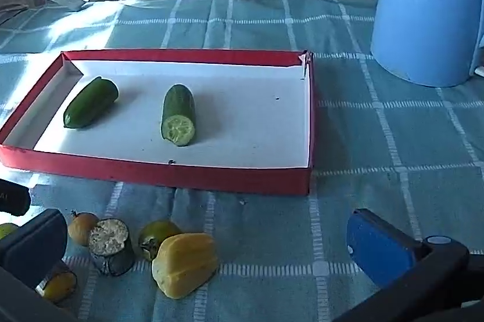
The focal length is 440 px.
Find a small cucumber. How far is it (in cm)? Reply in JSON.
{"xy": [100, 93], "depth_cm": 46.6}
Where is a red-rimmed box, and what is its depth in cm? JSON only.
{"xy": [255, 98], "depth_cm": 48.1}
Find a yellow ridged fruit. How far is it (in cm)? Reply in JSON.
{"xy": [183, 263], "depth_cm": 29.4}
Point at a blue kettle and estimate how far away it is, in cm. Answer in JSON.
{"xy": [432, 27], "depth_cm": 45.5}
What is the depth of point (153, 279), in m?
0.317
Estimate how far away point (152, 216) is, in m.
0.366
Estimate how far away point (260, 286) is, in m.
0.306
